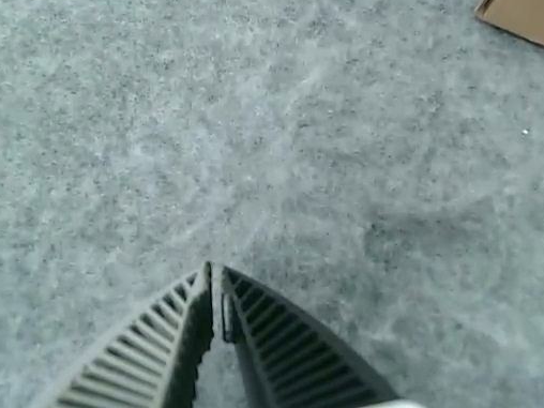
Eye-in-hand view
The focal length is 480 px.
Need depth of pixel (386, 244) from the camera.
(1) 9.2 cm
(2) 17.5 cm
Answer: (2) 17.5 cm
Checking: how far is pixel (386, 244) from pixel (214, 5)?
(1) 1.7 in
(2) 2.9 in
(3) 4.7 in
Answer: (3) 4.7 in
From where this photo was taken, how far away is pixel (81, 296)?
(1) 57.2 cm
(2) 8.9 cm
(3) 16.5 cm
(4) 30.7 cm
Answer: (3) 16.5 cm
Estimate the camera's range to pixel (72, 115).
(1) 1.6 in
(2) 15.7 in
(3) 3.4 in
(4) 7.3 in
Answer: (4) 7.3 in
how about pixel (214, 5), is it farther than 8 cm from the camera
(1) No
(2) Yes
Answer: (2) Yes
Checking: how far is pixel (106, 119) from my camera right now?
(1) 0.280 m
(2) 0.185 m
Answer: (2) 0.185 m
